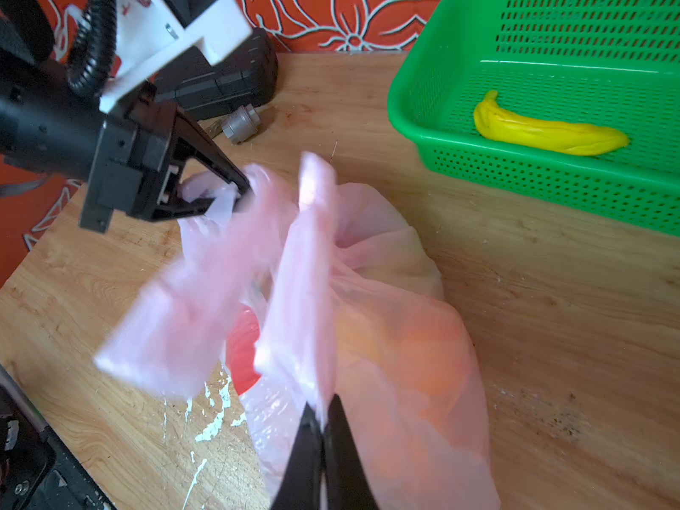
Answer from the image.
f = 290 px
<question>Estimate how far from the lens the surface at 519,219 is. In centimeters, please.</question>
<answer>That's 33 centimeters.</answer>
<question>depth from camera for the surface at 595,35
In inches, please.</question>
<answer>Around 14 inches.</answer>
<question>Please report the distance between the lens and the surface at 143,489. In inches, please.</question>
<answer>Depth: 12 inches.</answer>
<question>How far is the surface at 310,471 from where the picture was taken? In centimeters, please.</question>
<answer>Somewhere near 7 centimeters.</answer>
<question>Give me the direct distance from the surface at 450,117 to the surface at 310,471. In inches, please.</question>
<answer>Around 17 inches.</answer>
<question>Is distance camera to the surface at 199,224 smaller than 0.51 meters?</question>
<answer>yep</answer>
